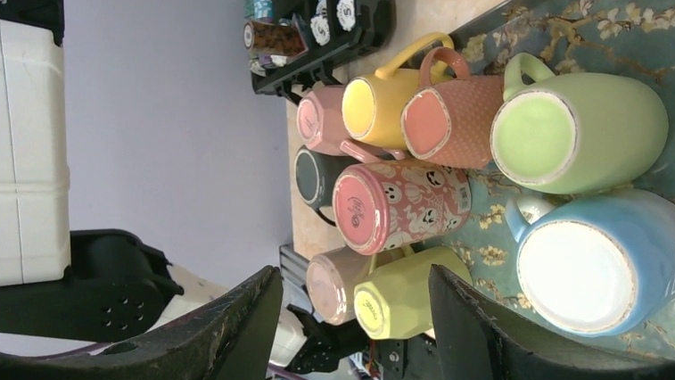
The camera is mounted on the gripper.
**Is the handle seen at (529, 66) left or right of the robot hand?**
right

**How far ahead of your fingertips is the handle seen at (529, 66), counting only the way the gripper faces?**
about 19.8 centimeters

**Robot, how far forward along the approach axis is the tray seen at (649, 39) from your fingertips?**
about 17.5 centimeters

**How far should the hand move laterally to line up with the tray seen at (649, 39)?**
right 19.6 centimeters

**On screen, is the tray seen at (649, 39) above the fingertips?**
yes

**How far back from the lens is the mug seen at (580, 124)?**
about 20.7 centimeters

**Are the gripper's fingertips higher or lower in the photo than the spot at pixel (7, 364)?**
higher

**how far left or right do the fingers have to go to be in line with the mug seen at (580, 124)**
right 12.1 centimeters

